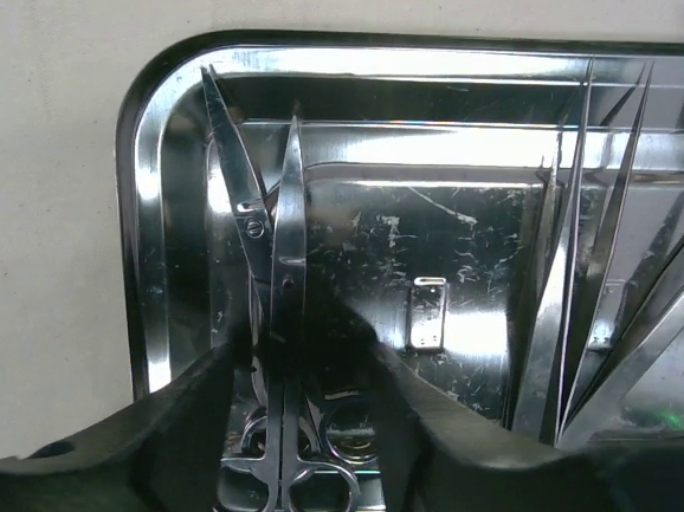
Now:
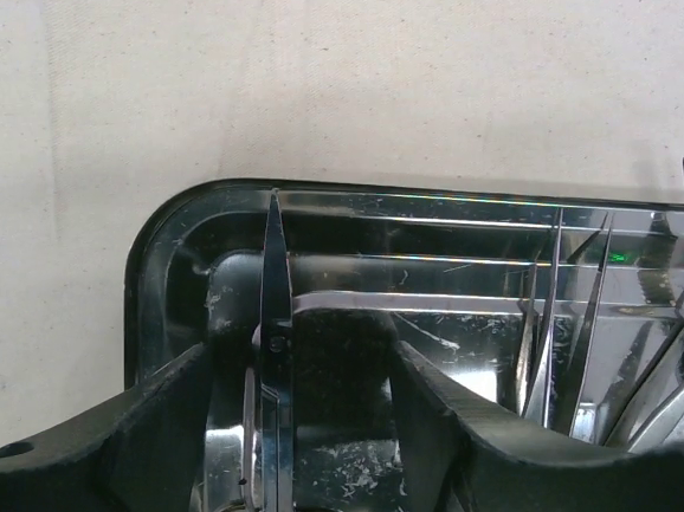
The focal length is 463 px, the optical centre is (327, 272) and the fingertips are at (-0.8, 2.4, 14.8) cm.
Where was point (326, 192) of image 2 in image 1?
[328, 48]
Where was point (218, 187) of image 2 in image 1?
[210, 47]
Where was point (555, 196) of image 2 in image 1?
[587, 41]
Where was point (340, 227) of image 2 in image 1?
[345, 89]
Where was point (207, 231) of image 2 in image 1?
[201, 99]
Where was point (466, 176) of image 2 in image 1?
[487, 28]
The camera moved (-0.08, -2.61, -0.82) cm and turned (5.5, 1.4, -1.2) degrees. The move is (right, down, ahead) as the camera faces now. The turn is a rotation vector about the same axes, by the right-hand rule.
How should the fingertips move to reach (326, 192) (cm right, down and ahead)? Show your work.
Match in image 1: (328, 48)
Lens distortion: small
Without the rotation = (328, 48) rotated by (-5.5, -1.4, 1.2) degrees = (321, 100)
Parallax in y = 100 - 192 = -92 px
Pixels from centre = 100 - 272 = -172 px
Depth = (focal length * move down - pixels from centre * move ahead) / parallax = (463 * (-2.61) - (-172) * (-0.82)) / (-92) = (-1208.43 - 141.04) / (-92) = -1349.47 / (-92) = 14.7 cm
Right of the camera = (x - centre x) * depth / focal length = (326 - 327) * 14.7 / 463 = 0.0 cm
Down from the camera = (y - centre y) * depth / focal length = (192 - 272) * 14.7 / 463 = -2.5 cm
From the fingertips = (right, down, depth) - fingertips = (0.0, -2.5, 14.7) - (-0.8, 2.4, 14.8) = (0.8, -4.9, -0.1) cm
Between the fingers? no
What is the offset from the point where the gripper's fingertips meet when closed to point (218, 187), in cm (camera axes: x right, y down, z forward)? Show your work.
Match in image 1: (210, 47)
Lens distortion: small
Without the rotation = (210, 47) rotated by (-5.5, -1.4, 1.2) degrees = (207, 96)
Parallax in y = 96 - 187 = -91 px
Pixels from centre = 96 - 272 = -176 px
Depth = (focal length * move down - pixels from centre * move ahead) / parallax = (463 * (-2.61) - (-176) * (-0.82)) / (-91) = (-1208.43 - 144.32) / (-91) = -1352.75 / (-91) = 14.9 cm
Right of the camera = (x - centre x) * depth / focal length = (218 - 327) * 14.9 / 463 = -3.5 cm
Down from the camera = (y - centre y) * depth / focal length = (187 - 272) * 14.9 / 463 = -2.7 cm
From the fingertips = (right, down, depth) - fingertips = (-3.5, -2.7, 14.9) - (-0.8, 2.4, 14.8) = (-2.7, -5.1, 0.1) cm
Between the fingers? no
